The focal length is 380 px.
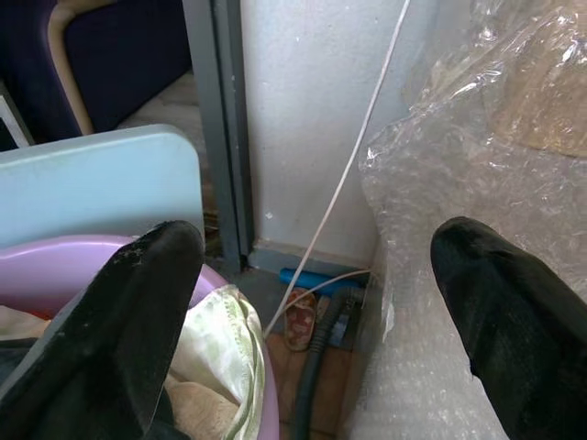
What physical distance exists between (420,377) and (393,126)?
134mm

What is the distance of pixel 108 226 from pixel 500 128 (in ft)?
1.17

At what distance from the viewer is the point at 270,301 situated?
0.91 m

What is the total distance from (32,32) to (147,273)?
1.19 m

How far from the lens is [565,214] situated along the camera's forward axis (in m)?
0.11

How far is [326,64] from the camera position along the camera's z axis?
2.103 ft

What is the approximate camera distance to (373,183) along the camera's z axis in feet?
0.53

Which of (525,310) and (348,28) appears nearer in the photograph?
(525,310)

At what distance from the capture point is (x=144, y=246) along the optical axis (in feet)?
0.26

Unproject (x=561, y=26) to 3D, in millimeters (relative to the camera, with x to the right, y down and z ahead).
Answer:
(69, -51, 96)

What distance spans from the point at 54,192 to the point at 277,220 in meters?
0.59

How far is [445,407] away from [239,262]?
31.26 inches

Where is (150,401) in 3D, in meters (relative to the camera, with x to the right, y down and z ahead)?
(-0.029, 0.036, 0.072)

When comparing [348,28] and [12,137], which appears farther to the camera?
[12,137]

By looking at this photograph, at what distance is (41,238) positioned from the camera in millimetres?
337

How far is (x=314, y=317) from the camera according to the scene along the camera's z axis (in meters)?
0.87

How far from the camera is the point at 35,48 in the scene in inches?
37.68

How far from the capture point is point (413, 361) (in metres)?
0.20

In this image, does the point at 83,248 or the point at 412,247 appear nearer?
the point at 412,247

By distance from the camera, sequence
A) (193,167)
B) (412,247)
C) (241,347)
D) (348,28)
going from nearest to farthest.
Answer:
(412,247) < (241,347) < (193,167) < (348,28)

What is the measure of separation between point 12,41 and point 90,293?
3.859 ft

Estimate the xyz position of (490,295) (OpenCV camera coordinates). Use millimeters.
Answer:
(39, 15, 74)

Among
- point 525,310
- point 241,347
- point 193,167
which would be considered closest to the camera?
point 525,310
